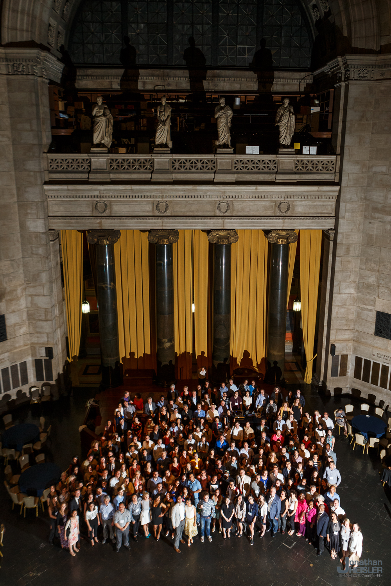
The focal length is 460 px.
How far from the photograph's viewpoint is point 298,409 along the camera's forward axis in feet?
48.3

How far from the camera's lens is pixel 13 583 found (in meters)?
10.0

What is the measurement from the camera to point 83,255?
2058 cm

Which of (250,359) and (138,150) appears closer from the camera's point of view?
(138,150)

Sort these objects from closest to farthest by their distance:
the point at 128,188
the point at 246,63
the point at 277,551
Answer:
1. the point at 277,551
2. the point at 128,188
3. the point at 246,63

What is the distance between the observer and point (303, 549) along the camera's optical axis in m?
10.9

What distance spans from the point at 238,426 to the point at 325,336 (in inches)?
230

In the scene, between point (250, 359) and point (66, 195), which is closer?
point (66, 195)

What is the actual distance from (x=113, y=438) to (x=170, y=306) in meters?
5.99

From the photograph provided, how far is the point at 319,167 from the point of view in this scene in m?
16.2

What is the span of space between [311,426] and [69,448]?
24.8 ft

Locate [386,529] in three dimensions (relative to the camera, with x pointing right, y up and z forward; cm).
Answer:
(472, -585, 1147)

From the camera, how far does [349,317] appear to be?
17.1 meters

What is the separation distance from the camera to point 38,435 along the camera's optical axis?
1442cm

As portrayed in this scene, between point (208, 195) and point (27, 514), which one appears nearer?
point (27, 514)

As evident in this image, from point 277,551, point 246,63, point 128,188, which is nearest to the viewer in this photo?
point 277,551

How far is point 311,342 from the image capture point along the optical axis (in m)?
18.4

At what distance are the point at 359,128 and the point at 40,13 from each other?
11.2m

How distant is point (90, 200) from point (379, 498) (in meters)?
12.8

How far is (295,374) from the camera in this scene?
19547 mm

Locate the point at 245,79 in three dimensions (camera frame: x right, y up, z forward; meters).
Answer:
(2.03, 8.68, 18.88)

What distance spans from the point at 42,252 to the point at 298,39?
1325 centimetres

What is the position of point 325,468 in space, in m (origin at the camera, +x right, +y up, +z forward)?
(3.35, -4.53, 11.92)
